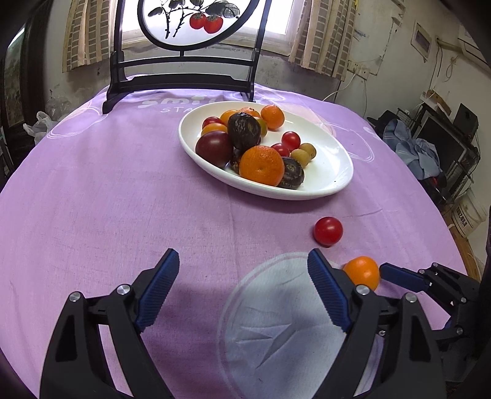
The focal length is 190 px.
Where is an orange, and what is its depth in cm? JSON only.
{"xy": [261, 164], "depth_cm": 16.9}
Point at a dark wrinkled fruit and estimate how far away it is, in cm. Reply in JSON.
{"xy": [244, 129], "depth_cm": 18.4}
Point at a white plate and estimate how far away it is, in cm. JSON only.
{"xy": [330, 172], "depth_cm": 25.3}
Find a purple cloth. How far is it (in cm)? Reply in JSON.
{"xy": [110, 191], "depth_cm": 17.3}
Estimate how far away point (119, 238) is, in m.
0.143
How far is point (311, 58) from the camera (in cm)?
63.5
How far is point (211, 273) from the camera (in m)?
0.142
